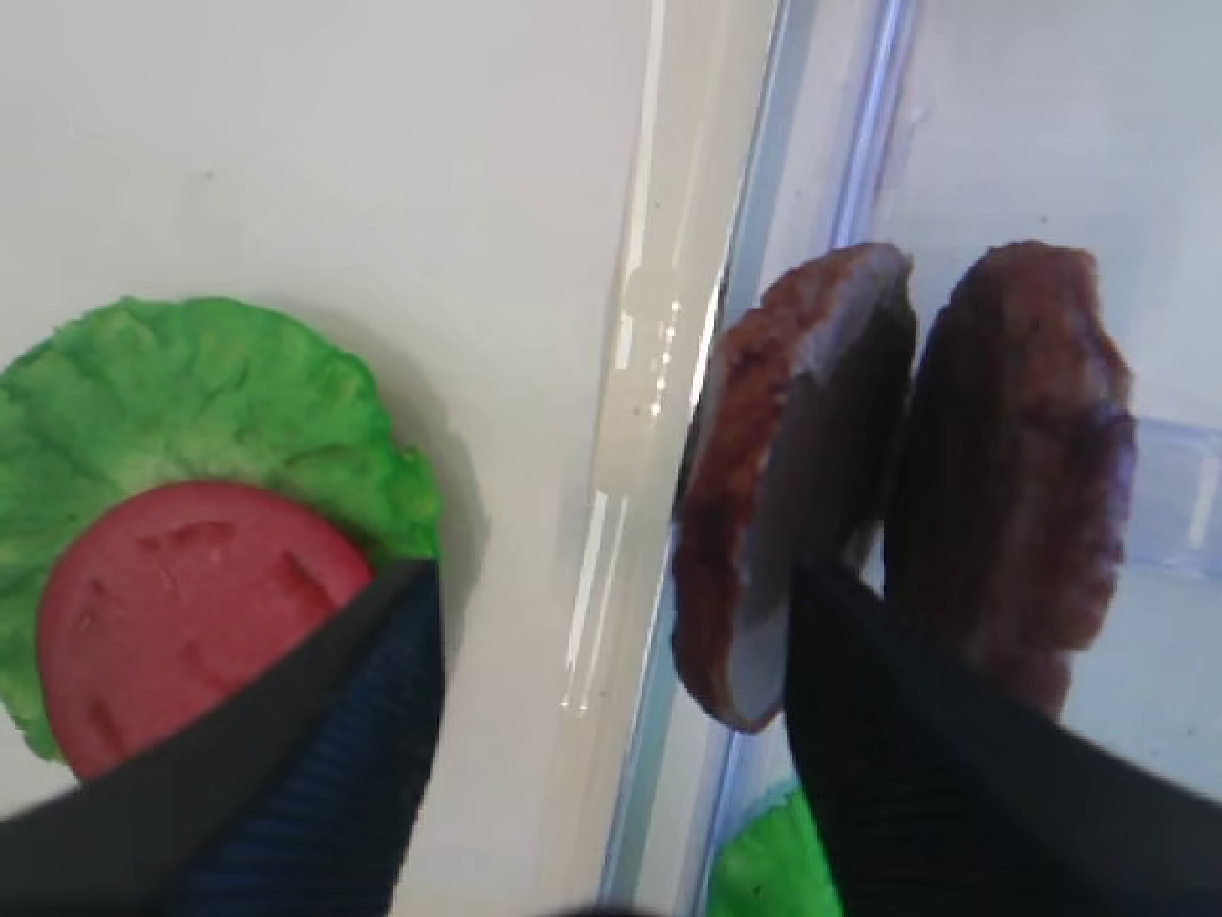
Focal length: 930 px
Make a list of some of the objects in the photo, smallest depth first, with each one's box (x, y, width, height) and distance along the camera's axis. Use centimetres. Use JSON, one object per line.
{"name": "brown meat patty", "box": [884, 241, 252, 475], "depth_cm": 13.0}
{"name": "brown meat patty", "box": [672, 243, 244, 487], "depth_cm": 13.8}
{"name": "clear plastic container", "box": [605, 0, 617, 913], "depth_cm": 20.9}
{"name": "red tomato slice", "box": [38, 483, 332, 296], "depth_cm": 20.9}
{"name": "green lettuce leaf", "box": [0, 298, 441, 460], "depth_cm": 21.6}
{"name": "green lettuce leaf", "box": [706, 791, 136, 126], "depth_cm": 22.1}

